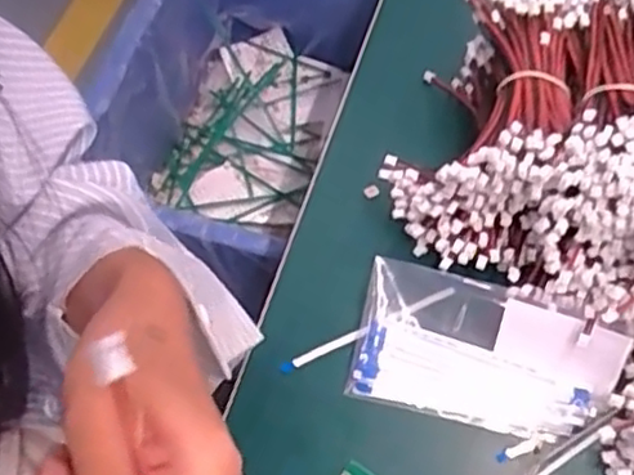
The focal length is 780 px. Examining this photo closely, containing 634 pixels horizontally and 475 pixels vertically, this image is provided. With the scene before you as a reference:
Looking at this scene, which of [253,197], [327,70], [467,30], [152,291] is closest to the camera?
[152,291]

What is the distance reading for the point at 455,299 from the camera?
0.435 meters

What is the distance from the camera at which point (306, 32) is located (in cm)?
93.8

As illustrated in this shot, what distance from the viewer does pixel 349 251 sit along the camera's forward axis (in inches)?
18.95

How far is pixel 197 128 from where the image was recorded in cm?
91.0

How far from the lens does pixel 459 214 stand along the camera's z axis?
447 millimetres

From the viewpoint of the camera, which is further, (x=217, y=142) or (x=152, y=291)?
(x=217, y=142)

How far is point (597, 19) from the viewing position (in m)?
0.454

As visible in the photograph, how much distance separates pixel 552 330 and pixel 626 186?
0.087 meters

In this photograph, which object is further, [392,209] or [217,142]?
[217,142]

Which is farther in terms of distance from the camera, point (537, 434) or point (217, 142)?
point (217, 142)

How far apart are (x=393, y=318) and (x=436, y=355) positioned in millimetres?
31

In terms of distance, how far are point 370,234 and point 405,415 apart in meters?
0.116

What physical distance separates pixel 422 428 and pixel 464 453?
1.01 inches

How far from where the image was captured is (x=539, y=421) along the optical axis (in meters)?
0.414

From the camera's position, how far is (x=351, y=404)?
426 mm

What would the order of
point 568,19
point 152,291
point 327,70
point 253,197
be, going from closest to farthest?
point 152,291 < point 568,19 < point 253,197 < point 327,70

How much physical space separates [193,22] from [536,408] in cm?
60.9

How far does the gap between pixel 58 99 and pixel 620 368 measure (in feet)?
1.030

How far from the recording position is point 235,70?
0.954m

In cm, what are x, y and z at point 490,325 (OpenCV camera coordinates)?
(9.6, 4.8, 42.9)

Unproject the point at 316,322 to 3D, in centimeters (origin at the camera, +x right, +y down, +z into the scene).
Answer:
(0.0, 5.1, 46.1)

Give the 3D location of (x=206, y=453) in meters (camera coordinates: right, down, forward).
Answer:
(-0.033, 0.064, 0.229)
